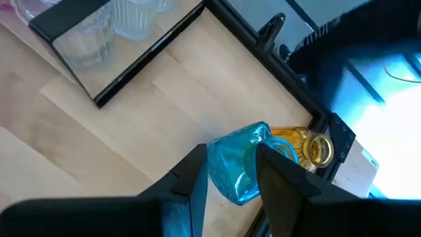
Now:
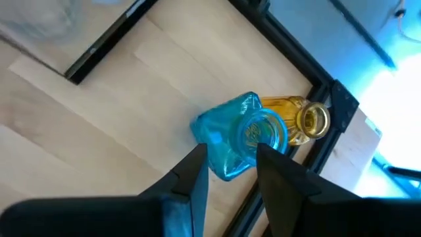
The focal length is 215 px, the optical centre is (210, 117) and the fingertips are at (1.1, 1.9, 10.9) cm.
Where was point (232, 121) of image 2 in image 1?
[246, 148]
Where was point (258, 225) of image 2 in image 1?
out of view
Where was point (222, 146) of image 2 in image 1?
[238, 170]
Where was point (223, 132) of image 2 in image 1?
[238, 158]
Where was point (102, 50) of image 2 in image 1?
[126, 77]
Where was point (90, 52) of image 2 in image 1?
[118, 79]
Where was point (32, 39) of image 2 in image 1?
[72, 67]
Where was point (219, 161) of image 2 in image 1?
[232, 185]
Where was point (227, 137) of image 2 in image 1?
[241, 163]
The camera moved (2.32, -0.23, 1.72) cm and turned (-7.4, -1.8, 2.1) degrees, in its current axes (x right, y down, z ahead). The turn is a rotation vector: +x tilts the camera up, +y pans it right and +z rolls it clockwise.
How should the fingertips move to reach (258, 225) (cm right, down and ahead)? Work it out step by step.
In image 1: out of view, so can't triangulate
Estimated depth ≈ 29.0 cm
Right of the camera ≈ 6.6 cm
Down from the camera ≈ 14.7 cm
From the fingertips = (right, down, depth) - fingertips = (6.6, 14.7, 29.0) - (1.1, 1.9, 10.9) = (5.5, 12.8, 18.1) cm
Between the fingers? no
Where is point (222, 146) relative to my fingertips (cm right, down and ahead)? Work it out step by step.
In image 1: (238, 170)
Lens distortion: small
Without the rotation = (238, 170) rotated by (7.4, 1.8, -2.1) degrees = (246, 140)
Disparity in x = 246 - 222 = 24 px
Pixels from centre = 246 - 210 = 36 px
Depth = (focal length * move right - pixels from centre * move ahead) / disparity = (215 * 2.32 - 36 * 1.72) / 24 = (498.8 - 61.92) / 24 = 436.88 / 24 = 18.2 cm
Right of the camera = (x - centre x) * depth / focal length = (222 - 210) * 18.2 / 215 = 1.0 cm
Down from the camera = (y - centre y) * depth / focal length = (146 - 117) * 18.2 / 215 = 2.5 cm
From the fingertips = (right, down, depth) - fingertips = (1.0, 2.5, 18.2) - (1.1, 1.9, 10.9) = (-0.1, 0.6, 7.3) cm
Between the fingers? no
